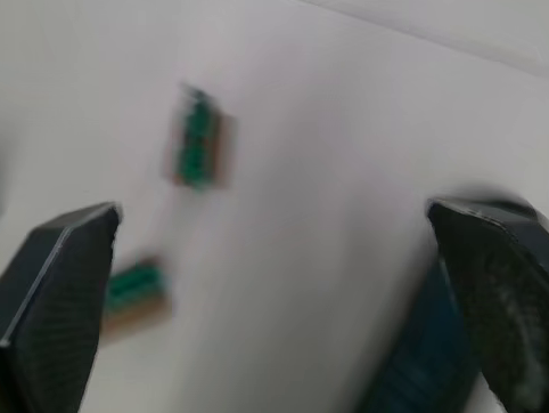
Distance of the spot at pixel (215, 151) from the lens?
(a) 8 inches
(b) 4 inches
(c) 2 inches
(a) 8 inches
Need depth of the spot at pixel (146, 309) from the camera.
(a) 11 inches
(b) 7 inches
(b) 7 inches
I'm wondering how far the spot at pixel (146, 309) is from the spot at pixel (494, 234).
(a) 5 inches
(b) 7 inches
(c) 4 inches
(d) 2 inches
(a) 5 inches
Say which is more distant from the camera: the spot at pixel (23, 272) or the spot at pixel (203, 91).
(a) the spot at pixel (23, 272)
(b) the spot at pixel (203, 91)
(b) the spot at pixel (203, 91)
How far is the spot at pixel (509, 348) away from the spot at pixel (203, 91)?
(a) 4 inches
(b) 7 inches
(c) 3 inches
(b) 7 inches
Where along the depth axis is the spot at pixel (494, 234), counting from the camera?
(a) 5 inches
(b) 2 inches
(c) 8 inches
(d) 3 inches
(d) 3 inches
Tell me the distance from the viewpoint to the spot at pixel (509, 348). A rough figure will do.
3 inches
